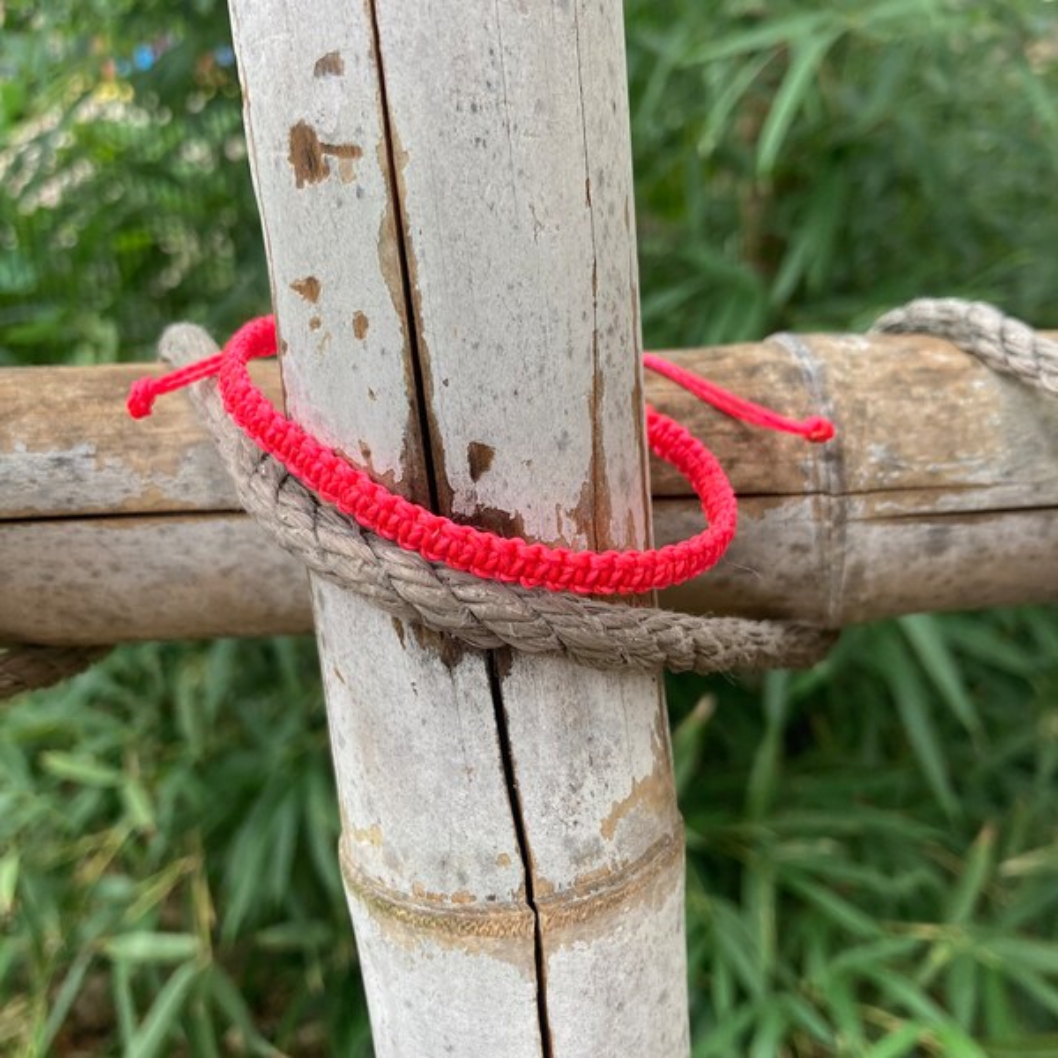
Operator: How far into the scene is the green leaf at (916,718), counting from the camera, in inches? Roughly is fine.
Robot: 18
